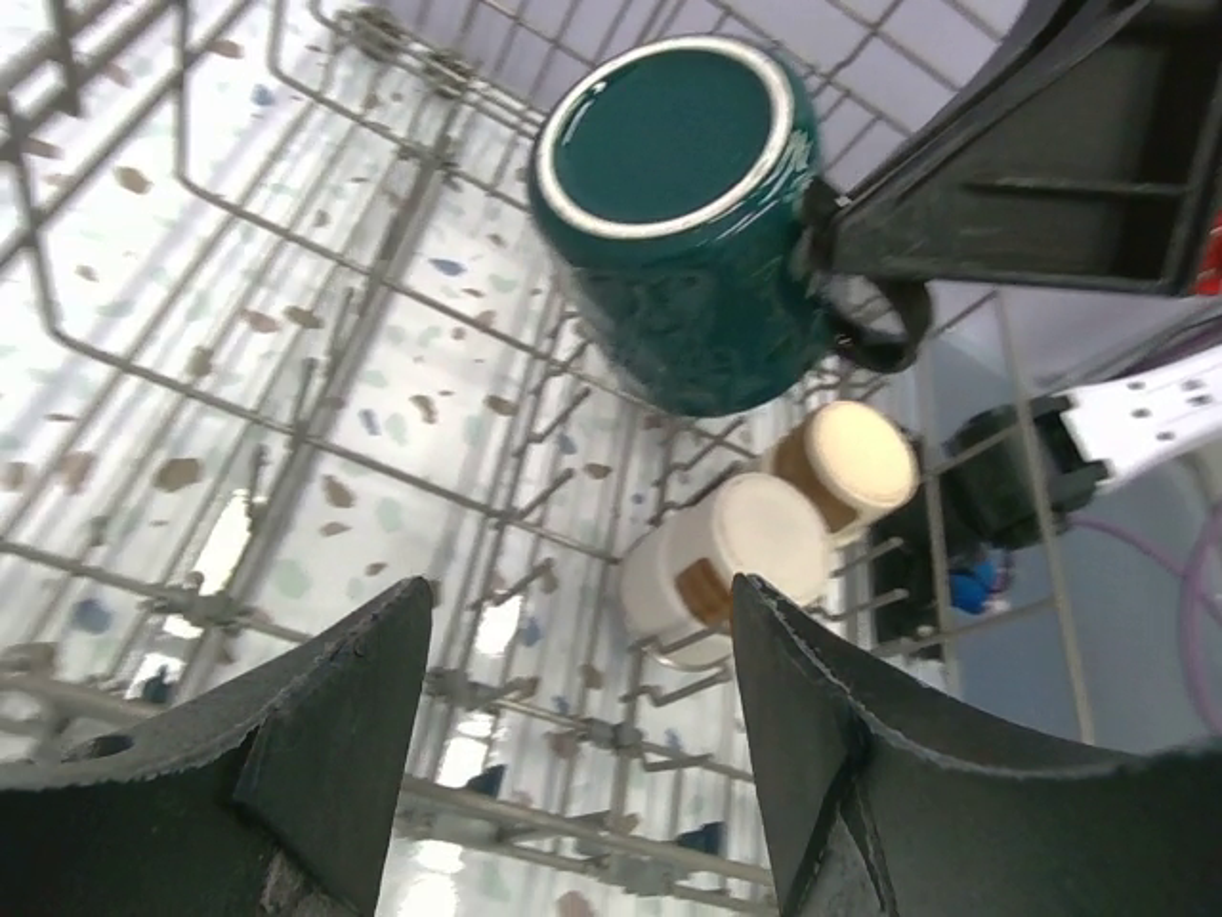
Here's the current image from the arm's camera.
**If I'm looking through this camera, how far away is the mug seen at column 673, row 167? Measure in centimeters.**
19.5 centimeters

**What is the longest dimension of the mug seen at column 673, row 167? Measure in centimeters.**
11.0 centimeters

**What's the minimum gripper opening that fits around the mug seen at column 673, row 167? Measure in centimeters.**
6.8 centimeters

